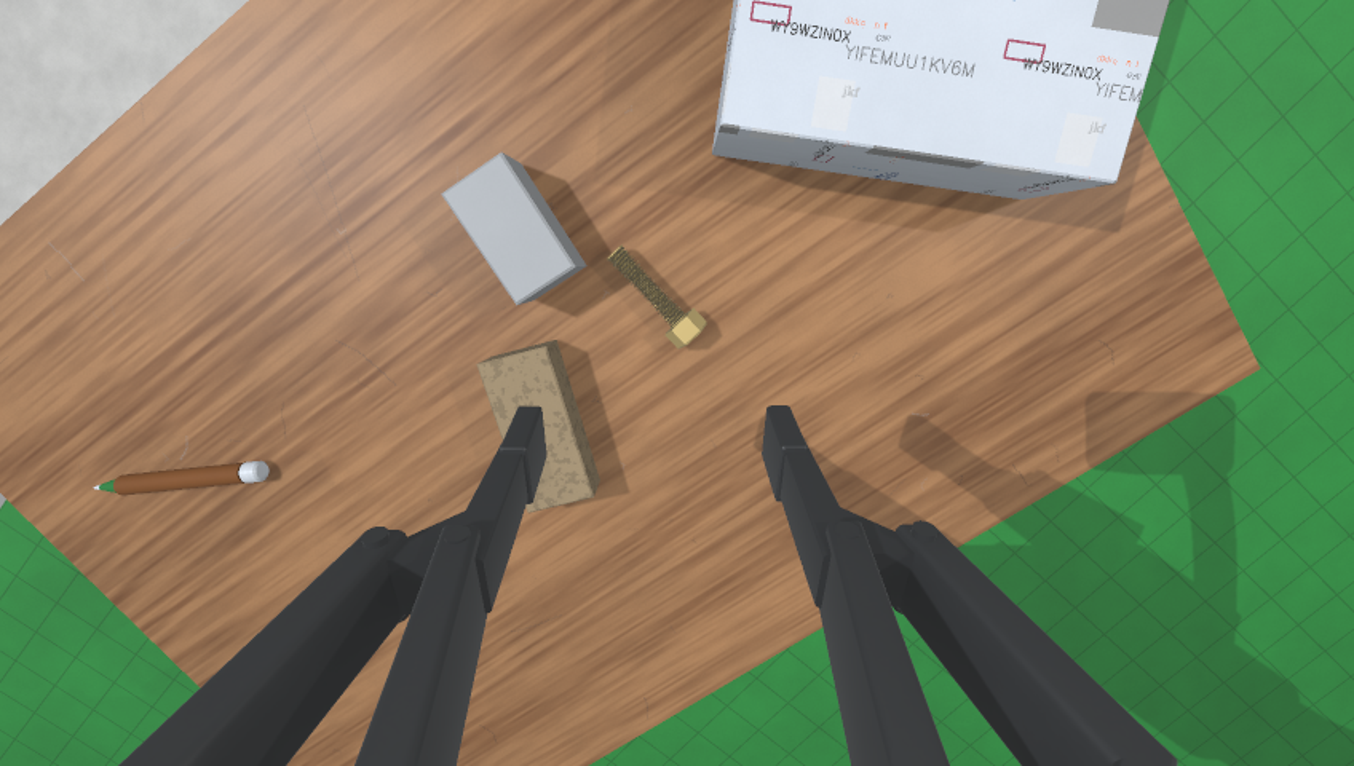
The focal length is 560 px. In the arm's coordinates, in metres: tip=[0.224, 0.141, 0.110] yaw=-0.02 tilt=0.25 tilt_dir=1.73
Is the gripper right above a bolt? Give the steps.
Bolt: pixel (660, 300)
Going straight down, the gripper lands at: (665, 360)
Error right in the image ≈ -0.003 m
Error up in the image ≈ 0.029 m
Image right, in the arm's axes = (cos(yaw), sin(yaw)) = (cos(-0.02), sin(-0.02)) = (1.000, -0.020)
Image up, in the arm's axes = (-sin(yaw), cos(yaw)) = (0.020, 1.000)
Move = error right * image right + error up * image up = -0.003 * (1.000, -0.020) + 0.029 * (0.020, 1.000) = (-0.002, 0.029) m
Goal = tip + move = (0.224, 0.141) + (-0.002, 0.029) = (0.222, 0.170) m
Length of the move = sqrt((-0.002)^2 + 0.029^2) = 0.029 m
Lined up (within 0.02 m)? 0.029 >= 0.02, so no
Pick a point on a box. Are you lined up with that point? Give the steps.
Box: pixel (561, 418)
Going straight down, the gripper lands at: (665, 360)
Error right in the image ≈ -0.047 m
Error up in the image ≈ -0.023 m
Image right, in the arm's axes = (cos(yaw), sin(yaw)) = (cos(-0.02), sin(-0.02)) = (1.000, -0.020)
Image up, in the arm's axes = (-sin(yaw), cos(yaw)) = (0.020, 1.000)
Move = error right * image right + error up * image up = -0.047 * (1.000, -0.020) + (-0.023) * (0.020, 1.000) = (-0.047, -0.022) m
Goal = tip + move = (0.224, 0.141) + (-0.047, -0.022) = (0.177, 0.119) m
Length of the move = sqrt((-0.047)^2 + (-0.022)^2) = 0.052 m
Lined up (within 0.02 m)? 0.052 >= 0.02, so no
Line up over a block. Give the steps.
Block: pixel (514, 229)
Going straight down, the gripper lands at: (665, 360)
Error right in the image ≈ -0.060 m
Error up in the image ≈ 0.059 m
Image right, in the arm's axes = (cos(yaw), sin(yaw)) = (cos(-0.02), sin(-0.02)) = (1.000, -0.020)
Image up, in the arm's axes = (-sin(yaw), cos(yaw)) = (0.020, 1.000)
Move = error right * image right + error up * image up = -0.060 * (1.000, -0.020) + 0.059 * (0.020, 1.000) = (-0.059, 0.060) m
Goal = tip + move = (0.224, 0.141) + (-0.059, 0.060) = (0.165, 0.201) m
Length of the move = sqrt((-0.059)^2 + 0.060^2) = 0.084 m
Lined up to begin with (within 0.02 m)? 0.084 >= 0.02, so no
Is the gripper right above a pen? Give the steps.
Pen: pixel (187, 477)
Going straight down, the gripper lands at: (665, 360)
Error right in the image ≈ -0.231 m
Error up in the image ≈ -0.058 m
Image right, in the arm's axes = (cos(yaw), sin(yaw)) = (cos(-0.02), sin(-0.02)) = (1.000, -0.020)
Image up, in the arm's axes = (-sin(yaw), cos(yaw)) = (0.020, 1.000)
Move = error right * image right + error up * image up = -0.231 * (1.000, -0.020) + (-0.058) * (0.020, 1.000) = (-0.232, -0.053) m
Goal = tip + move = (0.224, 0.141) + (-0.232, -0.053) = (-0.008, 0.088) m
Length of the move = sqrt((-0.232)^2 + (-0.053)^2) = 0.238 m
Lined up (within 0.02 m)? 0.238 >= 0.02, so no
